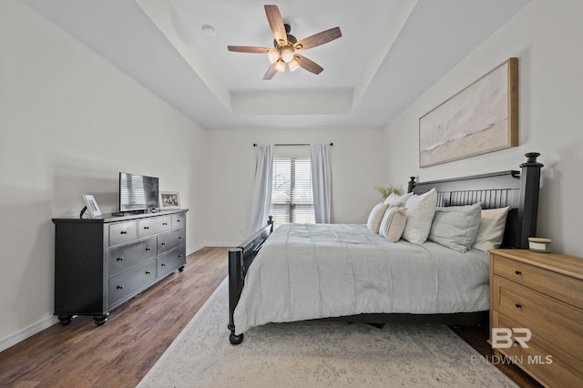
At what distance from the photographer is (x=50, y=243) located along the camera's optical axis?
6.80 ft

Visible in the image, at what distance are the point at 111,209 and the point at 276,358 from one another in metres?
2.50

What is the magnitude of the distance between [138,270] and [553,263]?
11.2ft

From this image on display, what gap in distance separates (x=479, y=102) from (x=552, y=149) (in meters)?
0.85

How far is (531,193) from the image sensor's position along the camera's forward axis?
170 cm

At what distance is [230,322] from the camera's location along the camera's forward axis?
183cm

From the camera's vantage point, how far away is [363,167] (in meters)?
5.14

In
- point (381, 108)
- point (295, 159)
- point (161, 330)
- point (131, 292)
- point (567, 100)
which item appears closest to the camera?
point (567, 100)

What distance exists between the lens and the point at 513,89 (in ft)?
6.35

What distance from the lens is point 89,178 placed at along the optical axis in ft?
8.07

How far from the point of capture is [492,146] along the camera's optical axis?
2.16 metres

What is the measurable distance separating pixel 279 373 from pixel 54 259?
2202 mm

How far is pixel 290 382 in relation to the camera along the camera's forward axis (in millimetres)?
1429

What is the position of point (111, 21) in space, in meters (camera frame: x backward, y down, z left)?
(-2.06, -1.52, 1.59)

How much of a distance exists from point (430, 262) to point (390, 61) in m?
2.21

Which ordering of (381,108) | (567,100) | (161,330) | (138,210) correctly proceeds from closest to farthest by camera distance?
(567,100)
(161,330)
(138,210)
(381,108)

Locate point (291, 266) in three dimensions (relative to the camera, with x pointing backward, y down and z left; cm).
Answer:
(-183, 57, 0)

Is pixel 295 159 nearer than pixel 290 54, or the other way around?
pixel 290 54

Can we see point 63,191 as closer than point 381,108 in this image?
Yes

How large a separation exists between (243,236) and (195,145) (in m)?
2.19

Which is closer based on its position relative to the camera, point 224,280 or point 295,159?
point 224,280

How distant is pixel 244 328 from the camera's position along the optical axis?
5.79 ft

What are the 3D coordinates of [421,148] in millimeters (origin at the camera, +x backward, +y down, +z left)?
(-3445, -666, -1918)
